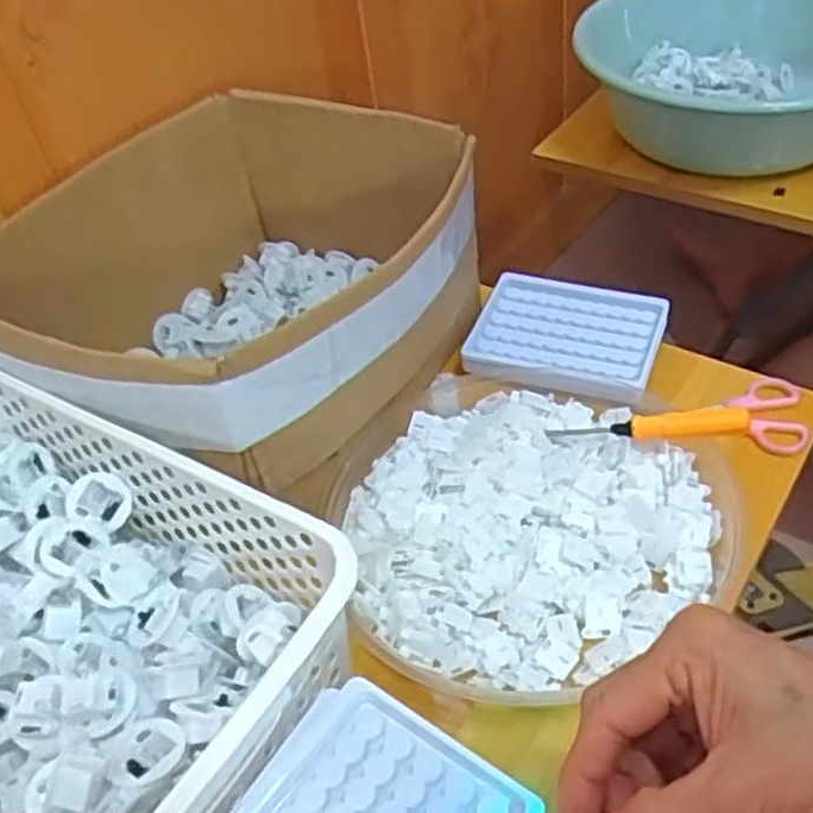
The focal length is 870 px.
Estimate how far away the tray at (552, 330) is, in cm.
63.1
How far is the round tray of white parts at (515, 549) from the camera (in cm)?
52.1
